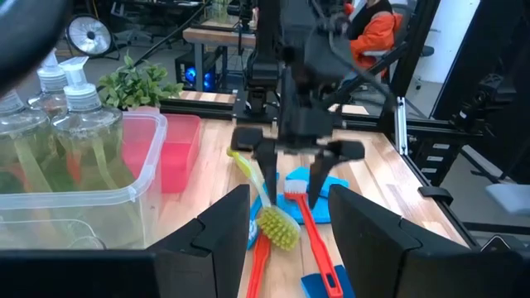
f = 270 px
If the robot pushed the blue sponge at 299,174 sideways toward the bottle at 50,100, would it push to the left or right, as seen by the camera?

Left.

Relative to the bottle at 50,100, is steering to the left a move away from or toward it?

Toward.

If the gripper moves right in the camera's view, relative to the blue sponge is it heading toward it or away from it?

Toward it.

